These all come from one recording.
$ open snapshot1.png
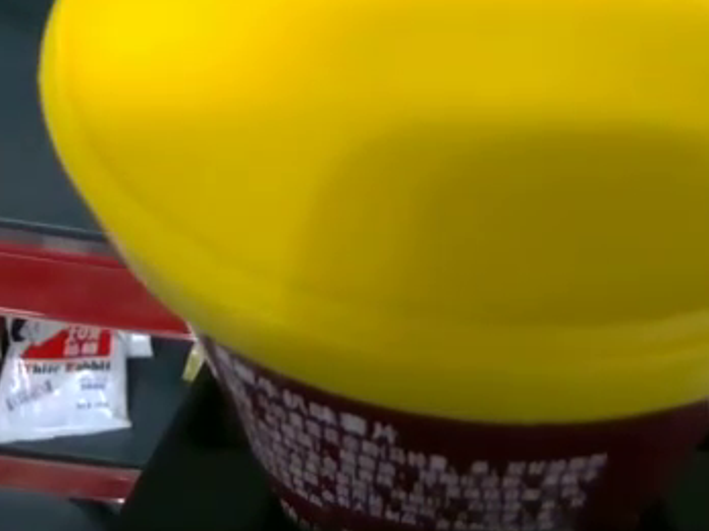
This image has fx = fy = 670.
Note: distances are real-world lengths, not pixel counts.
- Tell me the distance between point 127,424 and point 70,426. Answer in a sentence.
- Measured in 3D, the distance from point 127,424 to point 70,426 is 53 mm.
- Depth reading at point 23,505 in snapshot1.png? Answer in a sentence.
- Along the camera's viewing axis, point 23,505 in snapshot1.png is 995 mm out.
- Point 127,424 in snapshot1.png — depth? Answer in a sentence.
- The distance between the lens and point 127,424 in snapshot1.png is 665 mm.
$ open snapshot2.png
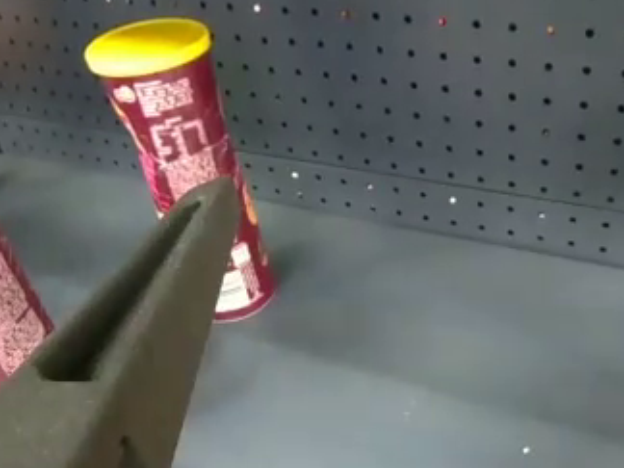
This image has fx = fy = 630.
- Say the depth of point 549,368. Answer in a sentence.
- Point 549,368 lies at roughly 380 mm from the camera.
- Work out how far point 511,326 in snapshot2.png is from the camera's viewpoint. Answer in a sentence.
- Point 511,326 in snapshot2.png appears at a camera distance of 414 mm.
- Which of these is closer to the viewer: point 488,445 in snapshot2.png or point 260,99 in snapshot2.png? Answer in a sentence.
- Of point 488,445 in snapshot2.png and point 260,99 in snapshot2.png, the shallower in depth is point 488,445 in snapshot2.png.
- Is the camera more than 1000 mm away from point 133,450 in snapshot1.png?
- nope
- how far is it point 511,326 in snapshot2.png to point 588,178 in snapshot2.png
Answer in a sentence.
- The 3D distance between point 511,326 in snapshot2.png and point 588,178 in snapshot2.png comes to 117 mm.
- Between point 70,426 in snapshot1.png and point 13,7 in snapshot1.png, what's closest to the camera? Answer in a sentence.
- Point 70,426 in snapshot1.png and point 13,7 in snapshot1.png differ in depth, and the closer of them is point 13,7 in snapshot1.png.
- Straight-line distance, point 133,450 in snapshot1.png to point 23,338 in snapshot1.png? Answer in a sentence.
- A string stretched from point 133,450 in snapshot1.png to point 23,338 in snapshot1.png would measure 156 mm.
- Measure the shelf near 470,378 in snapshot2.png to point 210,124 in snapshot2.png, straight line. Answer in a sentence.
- The distance separating the shelf near 470,378 in snapshot2.png and point 210,124 in snapshot2.png is roughly 222 mm.
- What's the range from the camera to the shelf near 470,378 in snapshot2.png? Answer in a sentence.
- The distance from the camera to the shelf near 470,378 in snapshot2.png comes out to 387 mm.
